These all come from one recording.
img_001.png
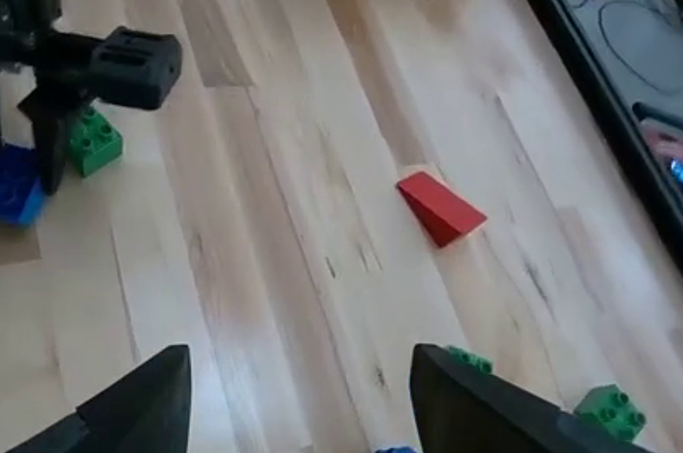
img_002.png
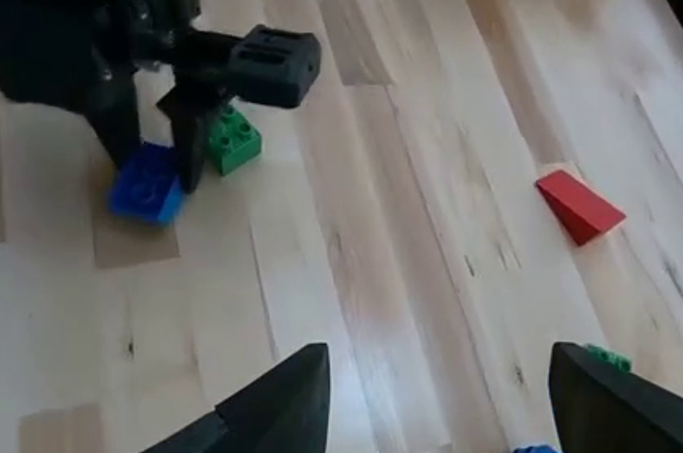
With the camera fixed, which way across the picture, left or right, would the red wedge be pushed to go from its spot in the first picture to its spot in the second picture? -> right
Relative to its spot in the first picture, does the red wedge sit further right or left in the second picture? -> right
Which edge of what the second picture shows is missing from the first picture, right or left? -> left
